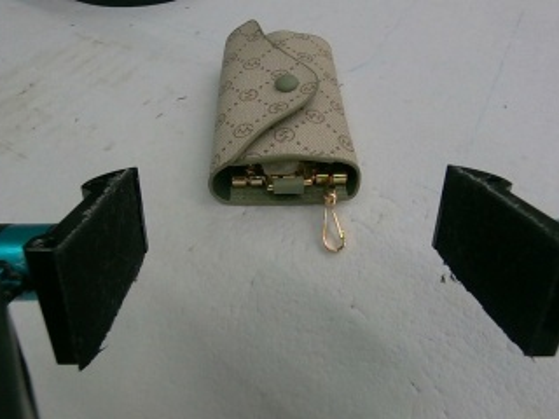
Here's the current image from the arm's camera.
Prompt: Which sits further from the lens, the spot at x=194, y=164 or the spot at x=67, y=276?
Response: spot at x=194, y=164

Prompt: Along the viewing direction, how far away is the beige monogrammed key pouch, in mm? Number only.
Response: 156

